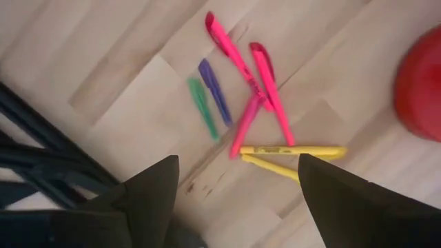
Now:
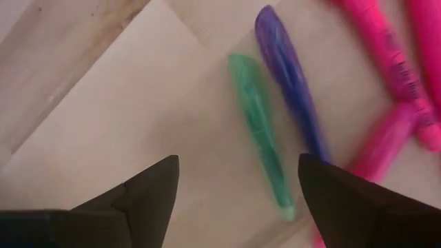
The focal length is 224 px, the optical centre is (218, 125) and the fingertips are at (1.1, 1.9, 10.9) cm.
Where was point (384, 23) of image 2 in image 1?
[244, 64]
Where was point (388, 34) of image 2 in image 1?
[245, 69]
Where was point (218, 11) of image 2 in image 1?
[183, 60]
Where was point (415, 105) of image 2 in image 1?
[258, 94]
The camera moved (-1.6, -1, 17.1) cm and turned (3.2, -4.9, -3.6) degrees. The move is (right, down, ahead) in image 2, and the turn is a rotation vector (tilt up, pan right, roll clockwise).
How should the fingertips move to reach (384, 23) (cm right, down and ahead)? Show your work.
Same point in image 1: (244, 64)
Lens distortion: small
With the camera's turn undone = (244, 64) rotated by (-3.2, 4.9, 3.6) degrees = (267, 79)
Shift in x = 267 - 384 = -117 px
Pixels from centre = 267 - 218 = 49 px
Depth = (focal length * move right - pixels from centre * move ahead) / shift = (224 * (-1.6) - 49 * 17.1) / (-117) = (-358.4 - 837.9) / (-117) = -1196.3 / (-117) = 10.2 cm
Right of the camera ~ 7.7 cm
Down from the camera ~ -4.8 cm
From the fingertips = (right, down, depth) - fingertips = (7.7, -4.8, 10.2) - (1.1, 1.9, 10.9) = (6.6, -6.7, -0.7) cm
Would the fingertips close on that exact spot? no
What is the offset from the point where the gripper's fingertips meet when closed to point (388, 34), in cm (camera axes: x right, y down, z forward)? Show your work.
Same point in image 1: (245, 69)
Lens distortion: small
With the camera's turn undone = (245, 69) rotated by (-3.2, 4.9, 3.6) degrees = (267, 84)
Shift in x = 267 - 388 = -121 px
Pixels from centre = 267 - 218 = 49 px
Depth = (focal length * move right - pixels from centre * move ahead) / shift = (224 * (-1.6) - 49 * 17.1) / (-121) = (-358.4 - 837.9) / (-121) = -1196.3 / (-121) = 9.9 cm
Right of the camera ~ 7.7 cm
Down from the camera ~ -4.1 cm
From the fingertips = (right, down, depth) - fingertips = (7.7, -4.1, 9.9) - (1.1, 1.9, 10.9) = (6.6, -6.0, -1.0) cm
Would the fingertips close on that exact spot? no
